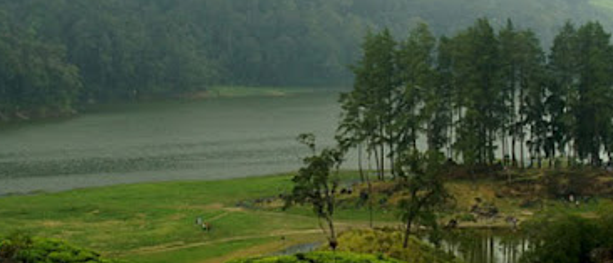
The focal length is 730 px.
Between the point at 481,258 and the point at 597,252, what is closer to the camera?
the point at 597,252

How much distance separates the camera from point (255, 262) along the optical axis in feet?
149

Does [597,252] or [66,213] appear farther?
[66,213]

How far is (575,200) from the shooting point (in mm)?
74899

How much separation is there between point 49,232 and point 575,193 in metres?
52.7

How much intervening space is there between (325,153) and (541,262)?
17982 millimetres

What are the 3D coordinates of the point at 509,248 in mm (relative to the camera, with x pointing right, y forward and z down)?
(17438, 61468, 10048)

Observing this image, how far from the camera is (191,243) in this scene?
6522cm

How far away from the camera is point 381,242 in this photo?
56.9 m

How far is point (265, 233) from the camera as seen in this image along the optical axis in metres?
68.9

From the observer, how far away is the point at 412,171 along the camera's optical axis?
57.1 m

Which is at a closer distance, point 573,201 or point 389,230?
point 389,230

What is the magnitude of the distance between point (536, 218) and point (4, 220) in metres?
51.4

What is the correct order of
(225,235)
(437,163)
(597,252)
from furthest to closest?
(225,235), (437,163), (597,252)

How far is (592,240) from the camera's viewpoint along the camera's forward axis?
4708cm

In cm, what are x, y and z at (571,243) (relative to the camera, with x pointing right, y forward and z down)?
(1751, 4700, 740)

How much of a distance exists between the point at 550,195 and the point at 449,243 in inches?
735

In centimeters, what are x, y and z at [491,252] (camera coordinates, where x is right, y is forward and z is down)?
(1561, 6061, 1017)

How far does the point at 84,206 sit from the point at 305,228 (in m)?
25.2

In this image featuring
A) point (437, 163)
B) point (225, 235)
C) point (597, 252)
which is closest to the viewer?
point (597, 252)

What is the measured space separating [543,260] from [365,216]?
97.6 ft

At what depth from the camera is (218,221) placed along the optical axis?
238 ft

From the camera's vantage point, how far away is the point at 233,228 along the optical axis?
70.3m
